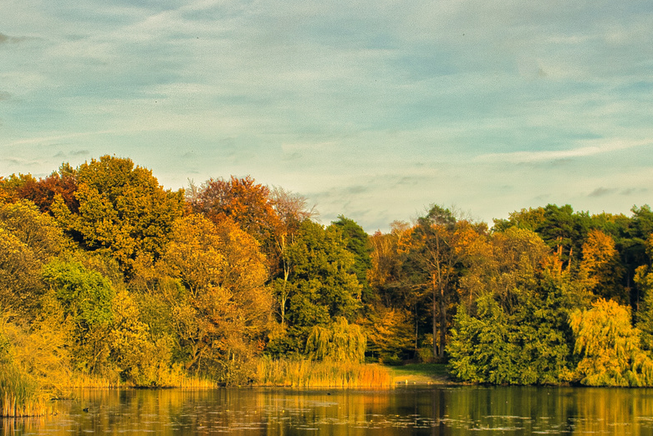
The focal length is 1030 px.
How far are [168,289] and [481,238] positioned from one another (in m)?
28.6

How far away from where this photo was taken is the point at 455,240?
247 feet

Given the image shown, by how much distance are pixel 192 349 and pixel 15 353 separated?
2142cm

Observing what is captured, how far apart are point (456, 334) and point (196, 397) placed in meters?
24.5

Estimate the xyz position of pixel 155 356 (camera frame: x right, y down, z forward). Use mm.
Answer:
(-8265, 6704, 49833)

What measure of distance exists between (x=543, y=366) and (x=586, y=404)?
1952cm

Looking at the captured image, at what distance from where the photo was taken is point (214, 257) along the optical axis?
55813 millimetres

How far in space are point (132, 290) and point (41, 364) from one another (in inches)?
833

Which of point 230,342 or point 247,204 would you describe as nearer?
point 230,342

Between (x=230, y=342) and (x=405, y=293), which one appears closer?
(x=230, y=342)

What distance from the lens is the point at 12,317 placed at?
39.2 meters

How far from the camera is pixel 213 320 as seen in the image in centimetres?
5341

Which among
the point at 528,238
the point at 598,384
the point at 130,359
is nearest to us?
the point at 130,359

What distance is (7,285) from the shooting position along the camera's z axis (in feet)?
138

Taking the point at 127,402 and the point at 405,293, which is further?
the point at 405,293

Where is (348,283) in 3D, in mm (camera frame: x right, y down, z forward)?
(1394, 4189, 66107)

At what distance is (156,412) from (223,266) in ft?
74.7

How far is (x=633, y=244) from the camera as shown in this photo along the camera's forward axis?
2734 inches

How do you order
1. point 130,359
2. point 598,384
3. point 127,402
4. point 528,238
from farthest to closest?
point 528,238 > point 598,384 > point 130,359 > point 127,402

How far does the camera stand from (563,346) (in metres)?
60.4

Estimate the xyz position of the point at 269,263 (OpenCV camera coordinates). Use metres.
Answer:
(-3.73, 2.98, 67.94)

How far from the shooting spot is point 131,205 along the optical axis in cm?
6245

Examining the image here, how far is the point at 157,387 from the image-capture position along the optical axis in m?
51.8
